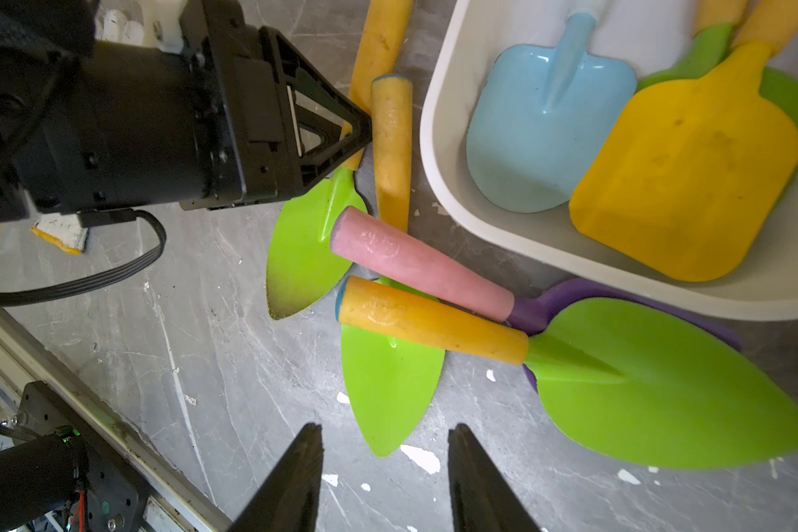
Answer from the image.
The move that takes the tool tip to the yellow shovel handle seen at (378, 308), in its own frame, is 0.0 cm right, 0.0 cm up and 6.9 cm forward.
Centering the claw on the pink shovel handle seen at (372, 243) means moving it 0.3 cm left and 2.9 cm up.
Looking down the gripper's axis, the fingertips are behind the pink shovel handle seen at (372, 243) by 8.2 cm.
